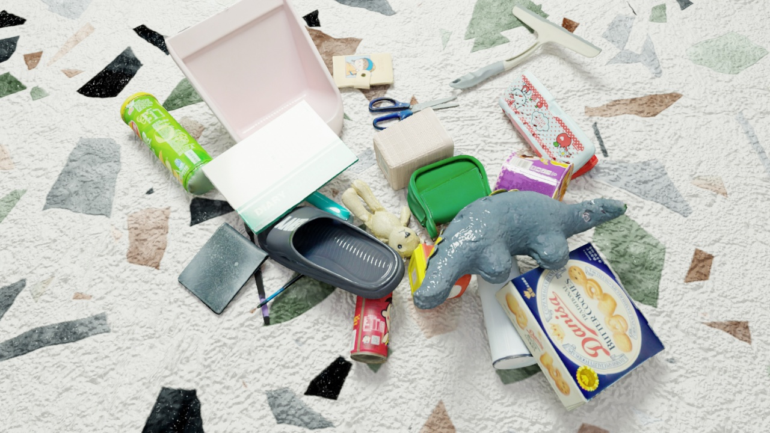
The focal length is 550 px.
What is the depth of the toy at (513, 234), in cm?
77.0
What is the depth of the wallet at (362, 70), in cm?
105.9
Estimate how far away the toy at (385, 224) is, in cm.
88.1
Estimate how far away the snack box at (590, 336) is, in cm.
77.1
